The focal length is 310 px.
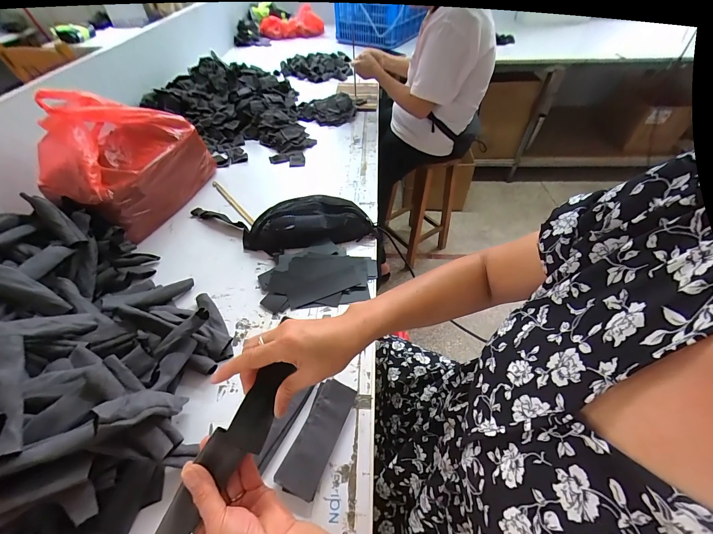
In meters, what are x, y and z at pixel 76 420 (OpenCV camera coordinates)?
(-0.345, 0.189, 0.376)

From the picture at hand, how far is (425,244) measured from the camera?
1.80 meters

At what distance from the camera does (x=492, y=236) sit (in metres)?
1.86

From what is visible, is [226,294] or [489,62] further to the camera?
[489,62]

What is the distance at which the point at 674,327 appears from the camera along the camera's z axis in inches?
6.82

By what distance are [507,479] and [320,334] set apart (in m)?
0.20

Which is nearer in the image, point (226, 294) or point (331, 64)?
point (226, 294)

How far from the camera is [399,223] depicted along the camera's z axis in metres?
1.97

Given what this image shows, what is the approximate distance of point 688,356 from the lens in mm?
158

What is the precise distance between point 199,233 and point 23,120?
457mm

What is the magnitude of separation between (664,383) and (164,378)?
551 millimetres

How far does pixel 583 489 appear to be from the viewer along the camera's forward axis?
186 mm

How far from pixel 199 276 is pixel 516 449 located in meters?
0.64

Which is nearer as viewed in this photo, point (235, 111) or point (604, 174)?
point (235, 111)

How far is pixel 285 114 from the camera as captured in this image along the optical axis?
42.65 inches

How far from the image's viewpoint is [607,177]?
6.870 feet

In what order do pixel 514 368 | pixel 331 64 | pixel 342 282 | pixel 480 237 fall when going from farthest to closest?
pixel 480 237, pixel 331 64, pixel 342 282, pixel 514 368

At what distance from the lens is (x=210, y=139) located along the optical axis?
1001mm

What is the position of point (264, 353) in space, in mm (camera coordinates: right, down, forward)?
(-90, 85, 299)

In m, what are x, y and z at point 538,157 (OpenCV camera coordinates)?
(1.213, -0.731, 2.037)

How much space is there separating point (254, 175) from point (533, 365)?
97.8cm

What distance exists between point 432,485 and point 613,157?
101.47 inches

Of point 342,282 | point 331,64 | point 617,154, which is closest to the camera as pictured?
point 342,282
